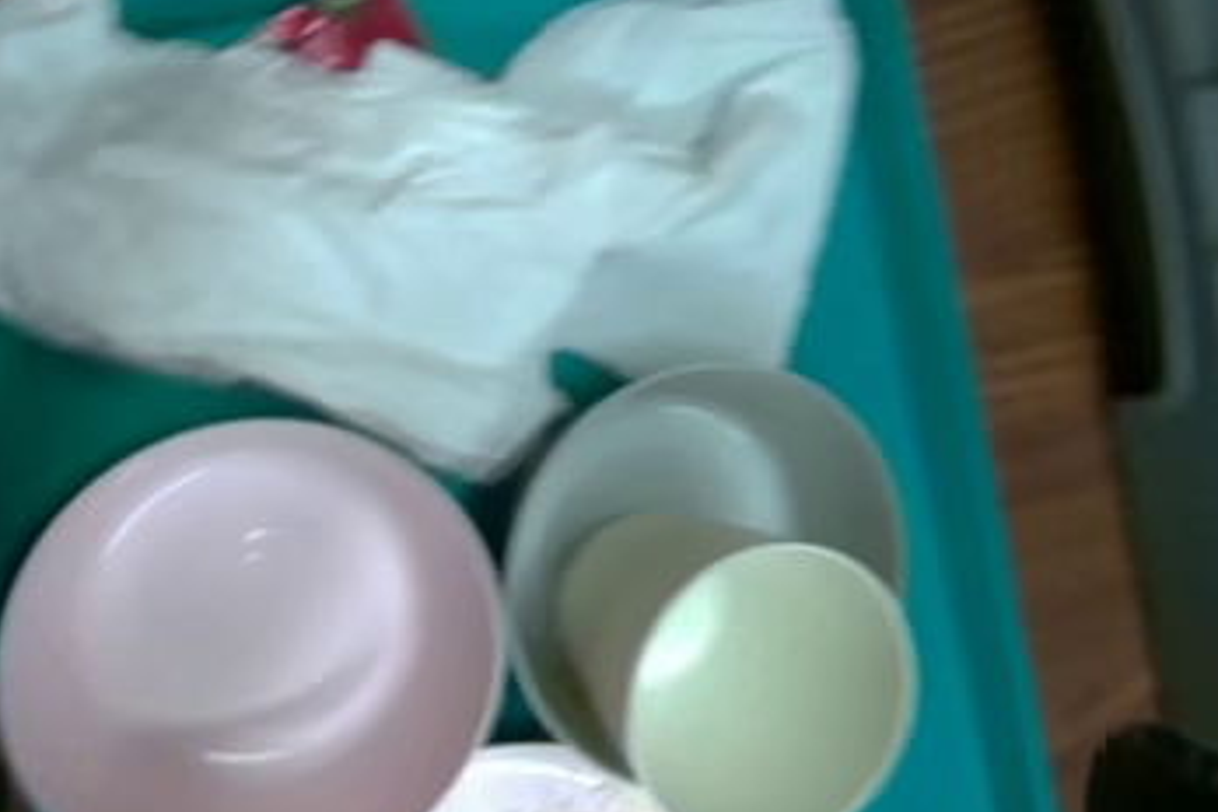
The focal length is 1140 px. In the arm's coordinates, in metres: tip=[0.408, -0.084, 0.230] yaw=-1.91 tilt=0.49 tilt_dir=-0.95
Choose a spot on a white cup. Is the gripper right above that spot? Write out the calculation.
White cup: pixel (736, 642)
Going straight down, the gripper lands at: (311, 452)
Error right in the image ≈ 0.106 m
Error up in the image ≈ -0.049 m
Image right, in the arm's axes = (cos(yaw), sin(yaw)) = (cos(-1.91), sin(-1.91)) = (-0.333, -0.943)
Image up, in the arm's axes = (-sin(yaw), cos(yaw)) = (0.943, -0.333)
Move = error right · image right + error up · image up = 0.106 · (-0.333, -0.943) + (-0.049) · (0.943, -0.333) = (-0.082, -0.084) m
Goal = tip + move = (0.408, -0.084) + (-0.082, -0.084) = (0.326, -0.168) m
Distance to move = √((-0.082)² + (-0.084)²) = 0.117 m
Lined up (within 0.02 m)? 0.117 ≥ 0.02, so no
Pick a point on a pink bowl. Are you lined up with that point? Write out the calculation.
Pink bowl: pixel (246, 645)
Going straight down, the gripper lands at: (311, 452)
Error right in the image ≈ -0.014 m
Error up in the image ≈ -0.058 m
Image right, in the arm's axes = (cos(yaw), sin(yaw)) = (cos(-1.91), sin(-1.91)) = (-0.333, -0.943)
Image up, in the arm's axes = (-sin(yaw), cos(yaw)) = (0.943, -0.333)
Move = error right · image right + error up · image up = -0.014 · (-0.333, -0.943) + (-0.058) · (0.943, -0.333) = (-0.050, 0.033) m
Goal = tip + move = (0.408, -0.084) + (-0.050, 0.033) = (0.358, -0.051) m
Distance to move = √((-0.050)² + 0.033²) = 0.060 m
Lined up (within 0.02 m)? 0.060 ≥ 0.02, so no
